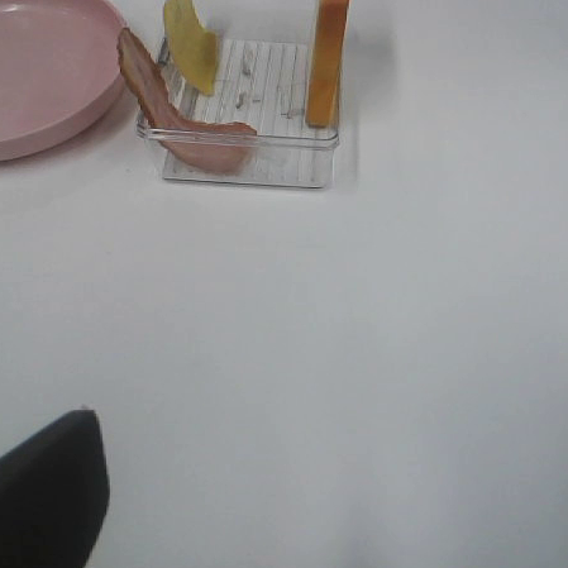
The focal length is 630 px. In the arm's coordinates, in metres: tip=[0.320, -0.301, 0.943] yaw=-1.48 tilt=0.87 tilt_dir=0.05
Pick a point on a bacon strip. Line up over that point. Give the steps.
Bacon strip: at (138, 68)
Spot straight below the gripper: (303, 557)
Error right in the picture ≈ -0.113 m
Error up in the picture ≈ 0.284 m
Picture right, in the arm's axes = (cos(yaw), sin(yaw)) = (cos(-1.48), sin(-1.48)) = (0.091, -0.996)
Picture up, in the arm's axes = (-sin(yaw), cos(yaw)) = (0.996, 0.091)
Move = error right × picture right + error up × picture up = -0.113 × (0.091, -0.996) + 0.284 × (0.996, 0.091) = (0.273, 0.138) m
Goal = tip + move = (0.320, -0.301) + (0.273, 0.138) = (0.593, -0.163) m
Length of the move = √(0.273² + 0.138²) = 0.306 m
Lined up before the move (within 0.02 m)? 0.306 ≥ 0.02, so no
